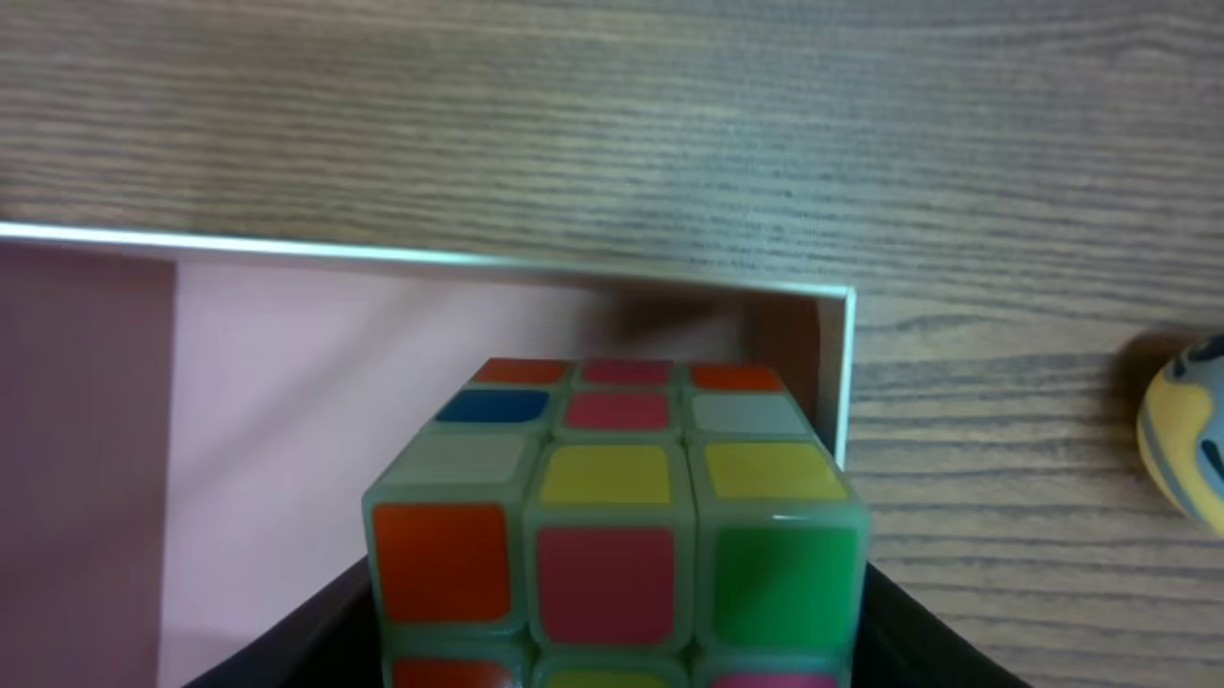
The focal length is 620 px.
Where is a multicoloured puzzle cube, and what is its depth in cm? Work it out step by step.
Location: (618, 518)
Opposite edges: (366, 523), (869, 523)
Apparent size = 869 - 366 = 503 px
Physical size ≈ 5.4 cm
Depth = focal length * physical size / apparent size = 620 * 5.4 / 503 = 6.7 cm
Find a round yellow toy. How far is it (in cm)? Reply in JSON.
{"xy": [1182, 402], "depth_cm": 15.2}
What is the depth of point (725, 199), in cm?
18.9
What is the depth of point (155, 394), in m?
0.200
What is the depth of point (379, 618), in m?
0.073
